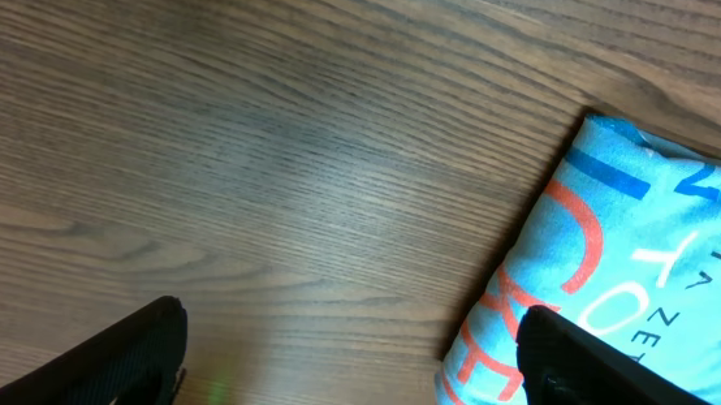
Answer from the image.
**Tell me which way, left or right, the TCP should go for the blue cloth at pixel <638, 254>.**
right

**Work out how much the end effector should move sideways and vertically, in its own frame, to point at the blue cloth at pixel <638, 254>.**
0.129 metres to the right, 0.045 metres down

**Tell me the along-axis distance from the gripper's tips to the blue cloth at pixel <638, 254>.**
about 0.083 metres

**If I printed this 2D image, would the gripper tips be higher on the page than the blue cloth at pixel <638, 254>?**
no

